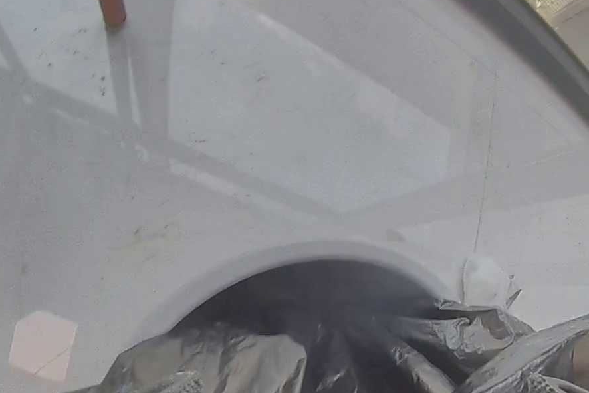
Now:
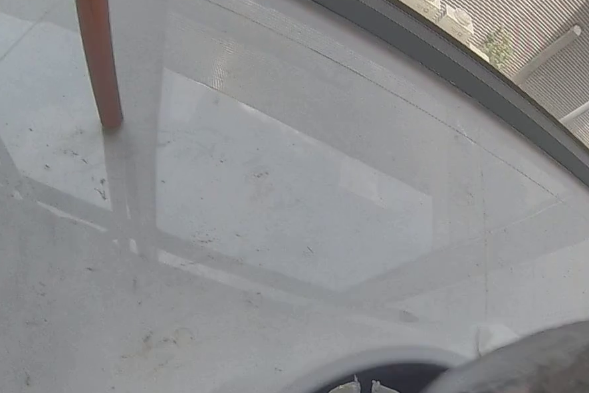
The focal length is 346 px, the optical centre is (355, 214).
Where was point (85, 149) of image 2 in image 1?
[87, 47]
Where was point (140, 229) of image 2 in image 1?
[138, 126]
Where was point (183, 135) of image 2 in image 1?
[189, 37]
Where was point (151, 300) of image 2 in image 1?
[144, 195]
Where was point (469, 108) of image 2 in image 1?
[495, 41]
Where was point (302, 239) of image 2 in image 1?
[299, 149]
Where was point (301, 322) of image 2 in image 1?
[288, 230]
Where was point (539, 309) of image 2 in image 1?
[533, 256]
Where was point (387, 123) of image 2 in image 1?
[403, 43]
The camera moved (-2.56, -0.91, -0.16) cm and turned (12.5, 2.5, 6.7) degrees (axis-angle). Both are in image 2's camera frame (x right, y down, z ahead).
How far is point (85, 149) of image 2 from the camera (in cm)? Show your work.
Same point in image 1: (87, 47)
Lens distortion: too large to triangulate
Depth ≈ 31.7 cm
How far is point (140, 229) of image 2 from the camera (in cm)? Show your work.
Same point in image 1: (138, 126)
Lens distortion: too large to triangulate
Depth ≈ 32.4 cm
